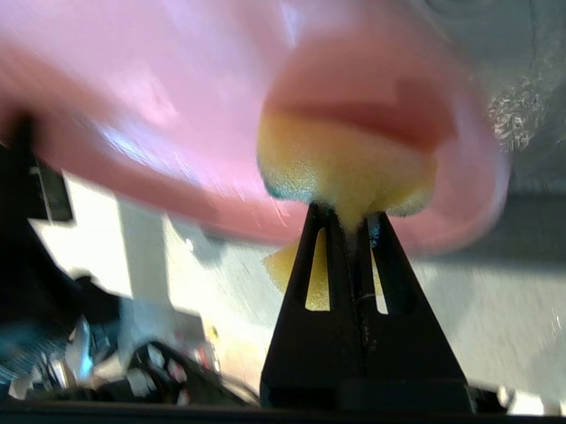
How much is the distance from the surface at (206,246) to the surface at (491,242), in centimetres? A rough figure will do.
30 cm
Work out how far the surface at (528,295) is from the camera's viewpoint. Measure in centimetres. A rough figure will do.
25 cm
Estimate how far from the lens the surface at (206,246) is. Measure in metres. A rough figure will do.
0.44 m
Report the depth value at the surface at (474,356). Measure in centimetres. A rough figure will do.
28 cm
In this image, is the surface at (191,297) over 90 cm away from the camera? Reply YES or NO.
NO
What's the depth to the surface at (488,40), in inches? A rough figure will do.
15 in
